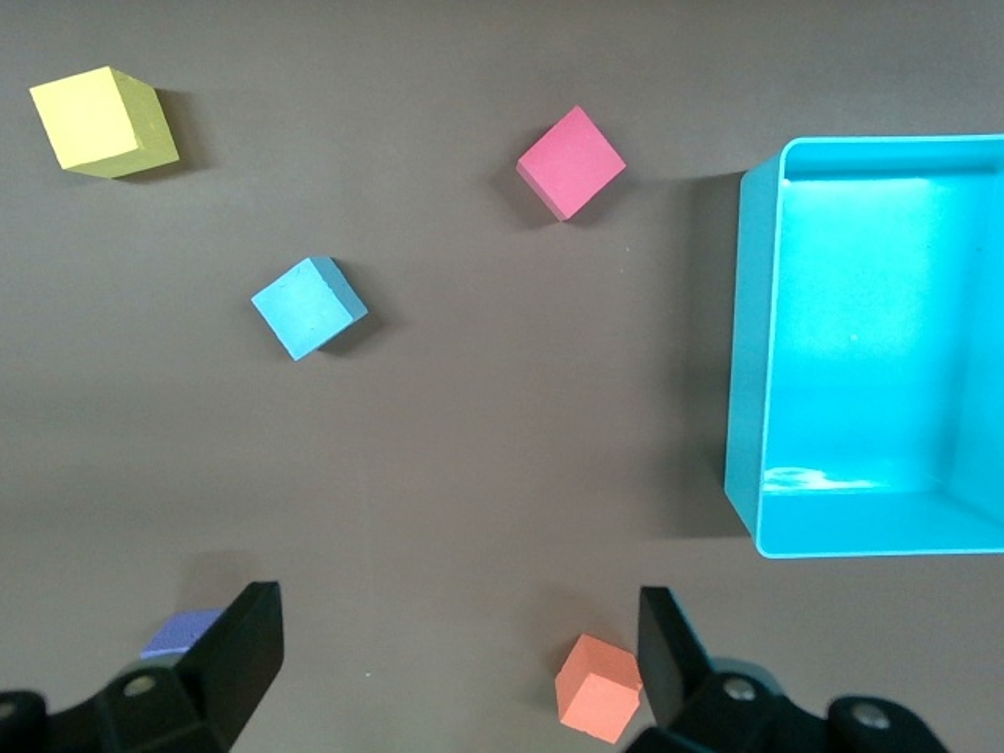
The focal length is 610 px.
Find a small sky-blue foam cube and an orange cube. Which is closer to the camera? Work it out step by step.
Small sky-blue foam cube: pixel (308, 305), depth ~ 48.5 cm
Orange cube: pixel (598, 683), depth ~ 55.6 cm
Depths: 48.5 < 55.6
Closer to the camera: small sky-blue foam cube
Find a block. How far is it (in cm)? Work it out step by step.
Location: (102, 116)
Opposite edges: (89, 72), (119, 176)
Apparent size = sqrt((119 - 89)**2 + (176 - 72)**2) = 108 px
Actual size ~ 8.0 cm
Depth = focal length * actual size / apparent size = 610 * 8.0 / 108 = 45.2 cm
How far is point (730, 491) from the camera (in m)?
0.560
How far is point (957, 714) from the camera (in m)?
0.637
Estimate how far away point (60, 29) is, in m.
0.496
